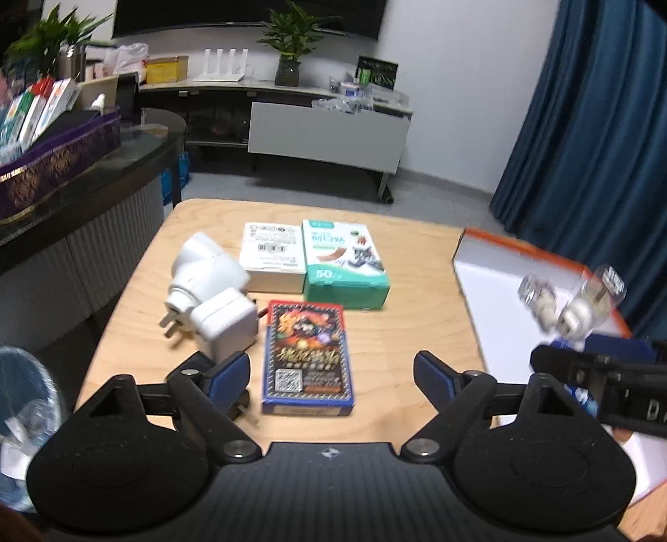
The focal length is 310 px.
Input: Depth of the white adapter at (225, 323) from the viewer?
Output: 18.8 centimeters
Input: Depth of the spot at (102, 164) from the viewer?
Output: 29.6 centimeters
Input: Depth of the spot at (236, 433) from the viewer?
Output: 6.6 centimeters
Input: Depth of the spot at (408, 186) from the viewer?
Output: 164.8 centimeters
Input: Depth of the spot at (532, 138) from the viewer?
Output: 126.3 centimeters
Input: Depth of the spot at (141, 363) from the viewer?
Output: 19.1 centimeters
